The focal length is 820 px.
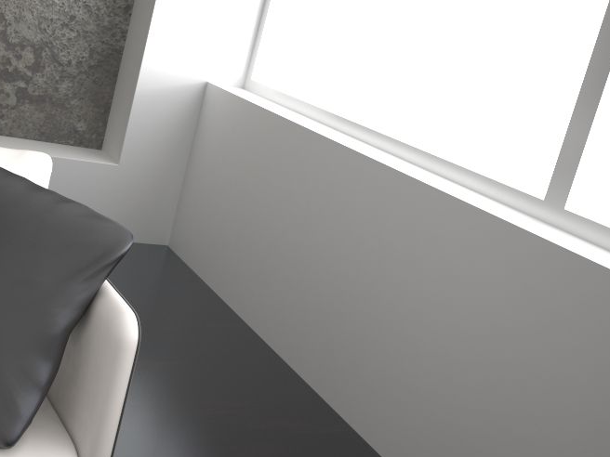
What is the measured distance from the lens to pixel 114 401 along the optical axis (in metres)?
1.54

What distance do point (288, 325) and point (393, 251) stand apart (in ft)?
2.19

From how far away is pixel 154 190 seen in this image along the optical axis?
13.3 feet

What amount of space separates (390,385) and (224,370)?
63cm

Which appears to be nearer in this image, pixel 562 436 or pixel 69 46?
pixel 562 436

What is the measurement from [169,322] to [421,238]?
116 cm

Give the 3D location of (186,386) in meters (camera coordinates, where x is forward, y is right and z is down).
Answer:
(2.77, -0.40, 0.53)

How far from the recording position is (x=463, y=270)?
8.06 ft

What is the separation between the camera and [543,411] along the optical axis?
2.19m

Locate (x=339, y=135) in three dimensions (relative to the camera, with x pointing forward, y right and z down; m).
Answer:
(3.26, 0.14, -0.37)

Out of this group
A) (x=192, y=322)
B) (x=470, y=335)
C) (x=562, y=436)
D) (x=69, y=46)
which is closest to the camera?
(x=562, y=436)

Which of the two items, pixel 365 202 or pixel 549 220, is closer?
pixel 549 220

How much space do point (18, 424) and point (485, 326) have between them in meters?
1.36

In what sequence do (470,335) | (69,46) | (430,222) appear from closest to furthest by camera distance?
(470,335), (430,222), (69,46)

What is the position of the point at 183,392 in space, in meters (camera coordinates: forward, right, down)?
(2.73, -0.40, 0.54)

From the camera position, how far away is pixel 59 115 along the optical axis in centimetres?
396

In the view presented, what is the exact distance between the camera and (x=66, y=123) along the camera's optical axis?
3993 mm

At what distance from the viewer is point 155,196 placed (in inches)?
160

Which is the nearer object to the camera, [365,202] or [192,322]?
[365,202]

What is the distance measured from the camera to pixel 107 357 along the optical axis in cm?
152

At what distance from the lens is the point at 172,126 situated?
3.99 m

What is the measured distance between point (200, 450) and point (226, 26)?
224 cm

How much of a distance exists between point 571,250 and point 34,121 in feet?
8.94
